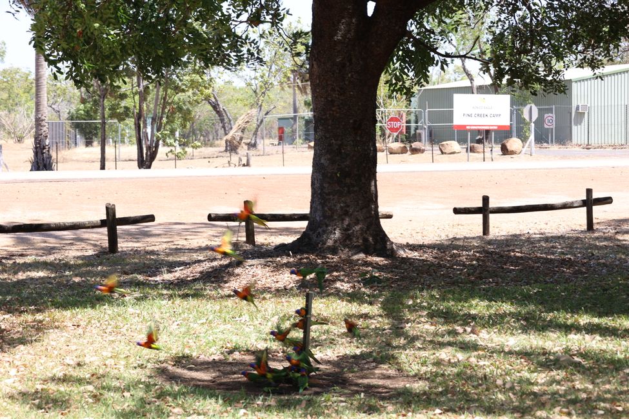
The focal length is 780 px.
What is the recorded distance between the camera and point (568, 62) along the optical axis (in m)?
13.8

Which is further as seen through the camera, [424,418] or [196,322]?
[196,322]

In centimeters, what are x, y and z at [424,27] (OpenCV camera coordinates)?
(191, -316, 1346)

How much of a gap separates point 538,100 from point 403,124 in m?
15.1

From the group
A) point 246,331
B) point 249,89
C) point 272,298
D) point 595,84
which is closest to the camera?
point 246,331

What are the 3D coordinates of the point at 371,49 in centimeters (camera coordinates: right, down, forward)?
(76, -211, 1027)

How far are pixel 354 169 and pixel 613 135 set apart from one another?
41.8m

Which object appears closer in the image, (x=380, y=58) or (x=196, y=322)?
(x=196, y=322)

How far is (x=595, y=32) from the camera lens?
12.3m

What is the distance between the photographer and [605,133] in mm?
47781

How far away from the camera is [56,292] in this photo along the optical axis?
9.36m

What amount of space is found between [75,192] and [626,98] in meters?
37.4

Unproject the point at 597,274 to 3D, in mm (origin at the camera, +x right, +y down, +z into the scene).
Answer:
(3653, 845, 10023)

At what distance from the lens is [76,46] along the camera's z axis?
10359 mm

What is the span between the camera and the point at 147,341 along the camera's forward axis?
5.61 meters

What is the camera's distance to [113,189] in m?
24.2

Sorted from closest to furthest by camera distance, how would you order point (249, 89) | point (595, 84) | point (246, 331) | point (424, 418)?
point (424, 418)
point (246, 331)
point (595, 84)
point (249, 89)

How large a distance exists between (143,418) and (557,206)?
11777mm

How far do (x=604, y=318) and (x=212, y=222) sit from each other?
12725 mm

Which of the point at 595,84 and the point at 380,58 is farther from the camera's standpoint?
the point at 595,84

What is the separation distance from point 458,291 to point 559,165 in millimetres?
24351

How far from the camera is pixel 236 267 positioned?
10.1 metres

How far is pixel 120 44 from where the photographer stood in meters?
10.9
